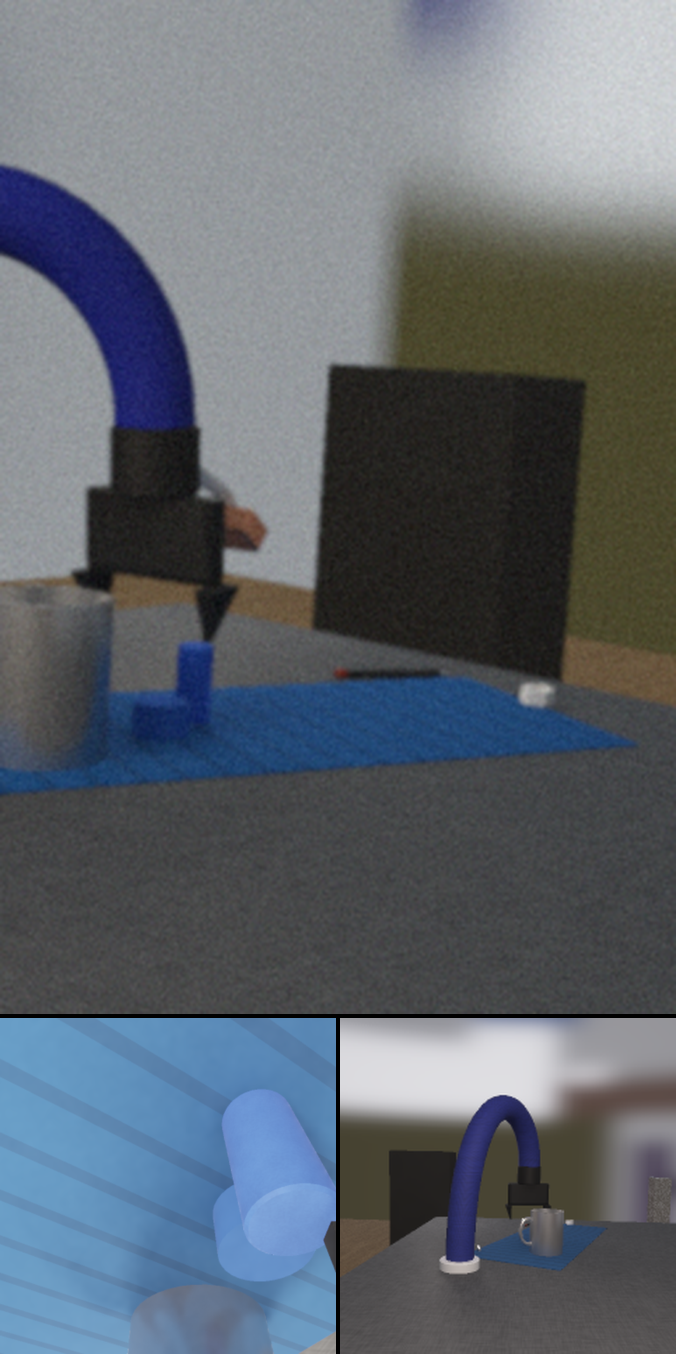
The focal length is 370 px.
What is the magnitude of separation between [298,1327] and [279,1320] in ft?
0.052

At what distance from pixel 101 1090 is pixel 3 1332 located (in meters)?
0.196

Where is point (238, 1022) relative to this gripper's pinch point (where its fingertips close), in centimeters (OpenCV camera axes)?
(3.2, -6.8, 2.7)

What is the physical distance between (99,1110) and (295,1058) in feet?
0.252

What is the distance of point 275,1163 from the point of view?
0.337 ft

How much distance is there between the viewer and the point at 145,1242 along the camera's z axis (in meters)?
0.194

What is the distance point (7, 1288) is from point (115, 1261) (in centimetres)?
7.2

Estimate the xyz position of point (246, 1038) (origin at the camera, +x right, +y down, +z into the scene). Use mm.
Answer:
(28, -52, 129)

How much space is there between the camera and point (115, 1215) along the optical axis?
7.18 inches

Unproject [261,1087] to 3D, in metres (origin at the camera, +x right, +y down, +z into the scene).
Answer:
(0.036, -0.038, 0.140)

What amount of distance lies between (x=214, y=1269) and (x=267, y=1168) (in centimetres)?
11.7

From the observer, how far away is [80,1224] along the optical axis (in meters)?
0.187

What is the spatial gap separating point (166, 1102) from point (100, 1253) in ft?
0.317

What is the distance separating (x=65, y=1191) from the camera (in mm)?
173

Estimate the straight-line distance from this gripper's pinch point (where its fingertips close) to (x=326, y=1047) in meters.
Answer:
0.095

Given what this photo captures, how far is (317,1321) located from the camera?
24.0 centimetres

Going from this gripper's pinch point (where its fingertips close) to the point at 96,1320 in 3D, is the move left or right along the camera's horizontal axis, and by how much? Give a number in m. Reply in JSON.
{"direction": "left", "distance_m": 0.039}

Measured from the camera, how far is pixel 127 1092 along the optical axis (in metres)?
0.142

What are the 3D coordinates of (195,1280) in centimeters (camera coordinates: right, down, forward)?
(1.6, 5.5, 21.4)

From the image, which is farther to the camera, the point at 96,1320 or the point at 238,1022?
the point at 96,1320

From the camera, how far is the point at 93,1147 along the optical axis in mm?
158

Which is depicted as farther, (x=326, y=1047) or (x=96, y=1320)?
(x=96, y=1320)

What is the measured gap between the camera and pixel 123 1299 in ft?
0.742
